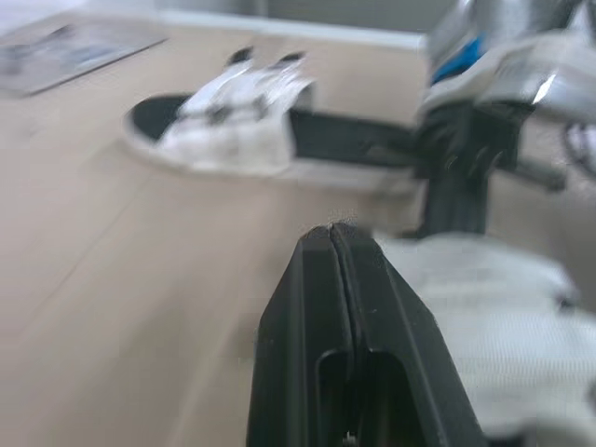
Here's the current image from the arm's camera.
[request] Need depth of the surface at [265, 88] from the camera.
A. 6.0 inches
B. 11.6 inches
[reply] B
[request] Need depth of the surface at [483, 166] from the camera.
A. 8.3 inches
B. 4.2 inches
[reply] A
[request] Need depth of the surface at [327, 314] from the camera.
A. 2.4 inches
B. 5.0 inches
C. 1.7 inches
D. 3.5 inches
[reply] A
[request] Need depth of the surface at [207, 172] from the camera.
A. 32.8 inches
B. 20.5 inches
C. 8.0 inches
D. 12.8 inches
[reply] D
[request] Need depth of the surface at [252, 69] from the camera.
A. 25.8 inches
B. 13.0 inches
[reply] B
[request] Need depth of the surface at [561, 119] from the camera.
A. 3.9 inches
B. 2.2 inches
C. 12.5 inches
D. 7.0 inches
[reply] D
